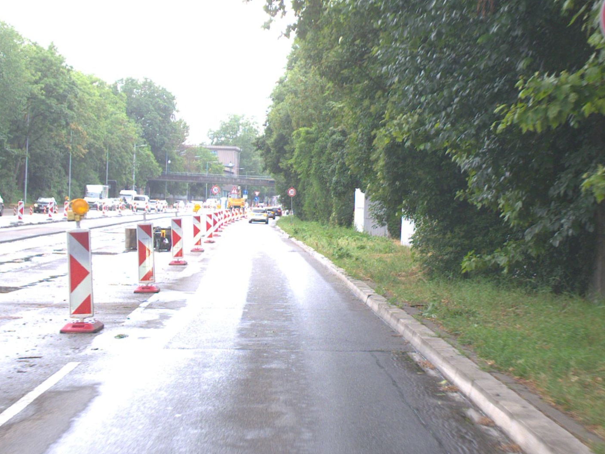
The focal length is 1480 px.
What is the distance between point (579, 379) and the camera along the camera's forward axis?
39.2ft

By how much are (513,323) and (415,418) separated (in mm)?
6900

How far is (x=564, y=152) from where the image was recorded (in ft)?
69.2

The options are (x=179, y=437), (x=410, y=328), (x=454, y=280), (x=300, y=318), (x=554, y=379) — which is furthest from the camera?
(x=454, y=280)

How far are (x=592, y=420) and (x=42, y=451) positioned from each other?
3.57m

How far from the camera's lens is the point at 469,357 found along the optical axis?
45.7ft

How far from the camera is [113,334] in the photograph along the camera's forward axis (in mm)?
17668

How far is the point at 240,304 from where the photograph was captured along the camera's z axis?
913 inches

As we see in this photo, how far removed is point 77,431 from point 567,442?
11.5 ft

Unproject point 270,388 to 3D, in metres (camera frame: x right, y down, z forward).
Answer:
(-0.27, 1.35, 12.54)

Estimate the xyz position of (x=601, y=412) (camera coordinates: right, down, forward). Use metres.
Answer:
(2.05, 1.26, 10.11)

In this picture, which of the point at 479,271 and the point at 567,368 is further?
the point at 479,271

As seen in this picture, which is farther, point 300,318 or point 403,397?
point 300,318

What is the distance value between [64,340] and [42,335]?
2.42 ft

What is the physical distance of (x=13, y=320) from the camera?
1917 cm

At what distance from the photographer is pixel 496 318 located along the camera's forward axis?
18437 mm

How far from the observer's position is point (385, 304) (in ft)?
74.9

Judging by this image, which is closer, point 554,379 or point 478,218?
point 554,379

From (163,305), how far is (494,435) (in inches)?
505

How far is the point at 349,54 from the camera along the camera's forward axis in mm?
27282

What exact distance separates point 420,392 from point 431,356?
11.4ft

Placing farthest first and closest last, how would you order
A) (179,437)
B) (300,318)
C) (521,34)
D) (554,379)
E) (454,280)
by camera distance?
(454,280) → (300,318) → (521,34) → (554,379) → (179,437)

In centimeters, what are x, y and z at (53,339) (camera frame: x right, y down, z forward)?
(-283, 127, 1685)
